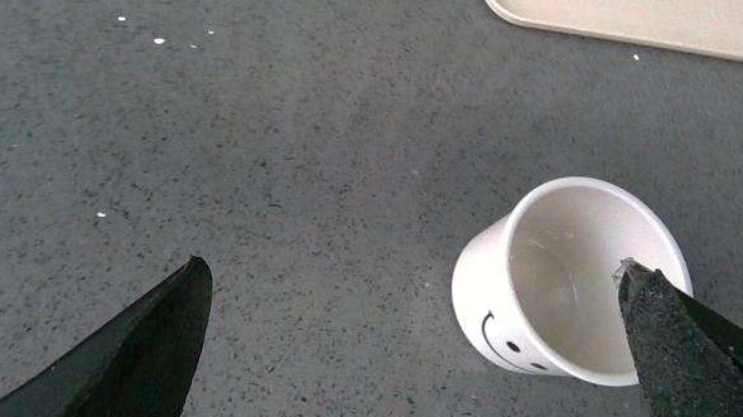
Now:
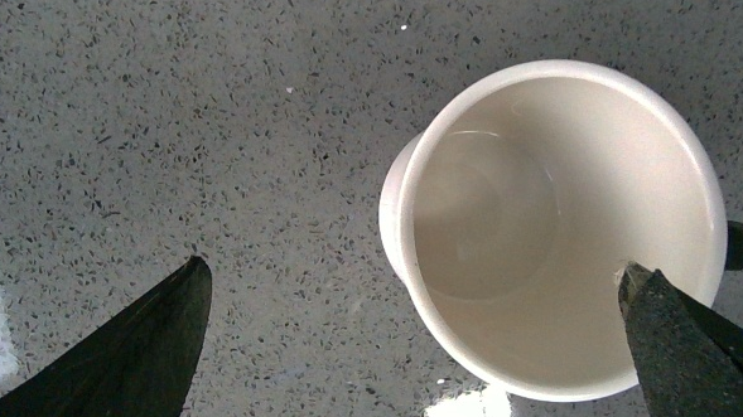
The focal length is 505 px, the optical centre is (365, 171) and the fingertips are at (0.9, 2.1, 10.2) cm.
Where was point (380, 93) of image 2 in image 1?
[472, 195]
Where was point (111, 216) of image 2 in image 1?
[275, 206]
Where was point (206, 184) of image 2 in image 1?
[343, 210]
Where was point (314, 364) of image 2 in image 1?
[375, 364]
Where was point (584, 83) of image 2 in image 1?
[602, 194]
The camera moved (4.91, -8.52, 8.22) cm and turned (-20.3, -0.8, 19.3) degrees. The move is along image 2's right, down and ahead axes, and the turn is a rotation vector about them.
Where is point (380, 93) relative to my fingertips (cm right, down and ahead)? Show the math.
Match in image 1: (472, 195)
Lens distortion: small
With the camera's turn undone = (472, 195) rotated by (20.3, 0.8, -19.3) degrees = (457, -27)
Shift in y = -27 − 93 = -120 px
Pixels from centre = -27 − 171 = -198 px
Depth = (focal length × move down − pixels from centre × move ahead) ÷ shift = (505 × (-8.52) − (-198) × 8.22) ÷ (-120) = (-4302.6 − (-1627.56)) ÷ (-120) = -2675.04 ÷ (-120) = 22.3 cm
Right of the camera = (x − centre x) × depth ÷ focal length = (380 − 365) × 22.3 ÷ 505 = 0.7 cm
Down from the camera = (y − centre y) × depth ÷ focal length = (93 − 171) × 22.3 ÷ 505 = -3.4 cm
From the fingertips = (right, down, depth) − fingertips = (0.7, -3.4, 22.3) − (0.9, 2.1, 10.2) = (-0.2, -5.5, 12.1) cm
Between the fingers? no
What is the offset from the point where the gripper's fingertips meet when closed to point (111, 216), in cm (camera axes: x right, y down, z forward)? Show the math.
Match in image 1: (275, 206)
Lens distortion: small
With the camera's turn undone = (275, 206) rotated by (20.3, 0.8, -19.3) degrees = (266, 55)
Shift in y = 55 − 216 = -161 px
Pixels from centre = 55 − 171 = -116 px
Depth = (focal length × move down − pixels from centre × move ahead) ÷ shift = (505 × (-8.52) − (-116) × 8.22) ÷ (-161) = (-4302.6 − (-953.52)) ÷ (-161) = -3349.08 ÷ (-161) = 20.8 cm
Right of the camera = (x − centre x) × depth ÷ focal length = (111 − 365) × 20.8 ÷ 505 = -10.5 cm
Down from the camera = (y − centre y) × depth ÷ focal length = (216 − 171) × 20.8 ÷ 505 = 1.9 cm
From the fingertips = (right, down, depth) − fingertips = (-10.5, 1.9, 20.8) − (0.9, 2.1, 10.2) = (-11.4, -0.2, 10.6) cm
Between the fingers? no
